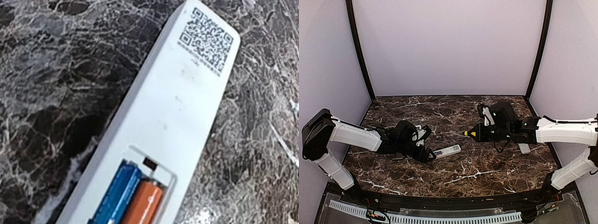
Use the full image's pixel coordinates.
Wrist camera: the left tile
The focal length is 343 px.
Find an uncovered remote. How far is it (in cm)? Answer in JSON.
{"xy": [175, 104], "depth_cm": 13.3}
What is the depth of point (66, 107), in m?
0.140
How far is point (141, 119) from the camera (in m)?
0.126
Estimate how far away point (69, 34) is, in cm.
14.8
